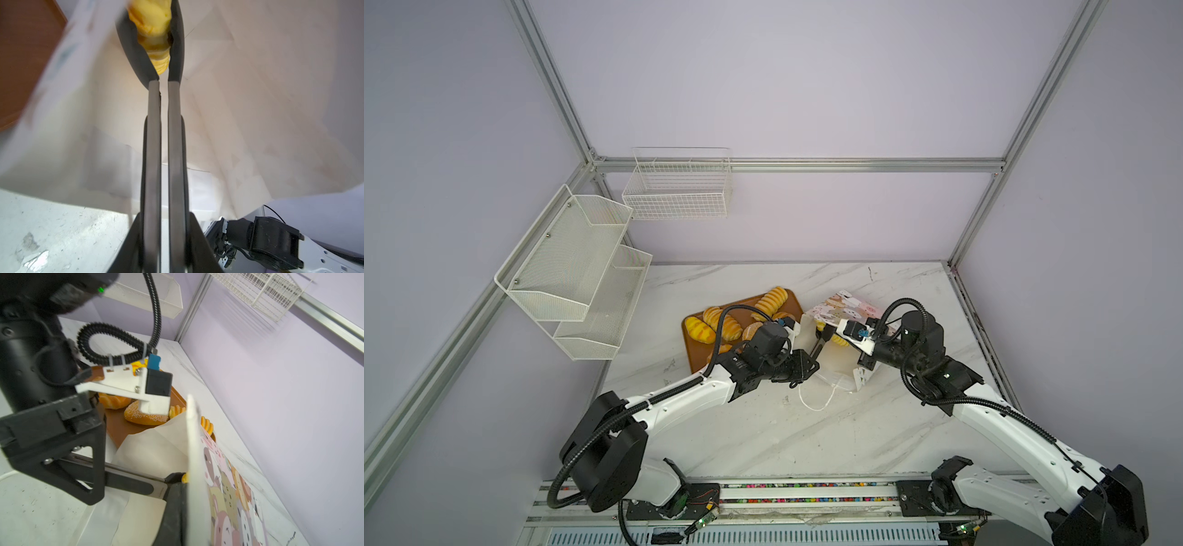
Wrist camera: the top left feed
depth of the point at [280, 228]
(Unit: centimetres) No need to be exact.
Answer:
About 35 cm
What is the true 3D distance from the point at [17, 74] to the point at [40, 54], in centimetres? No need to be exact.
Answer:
About 3 cm
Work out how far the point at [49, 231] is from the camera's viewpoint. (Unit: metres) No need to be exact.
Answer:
About 0.15 m
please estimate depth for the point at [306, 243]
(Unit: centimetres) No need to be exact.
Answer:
About 33 cm
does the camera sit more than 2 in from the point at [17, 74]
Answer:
Yes
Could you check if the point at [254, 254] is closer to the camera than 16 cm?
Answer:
No
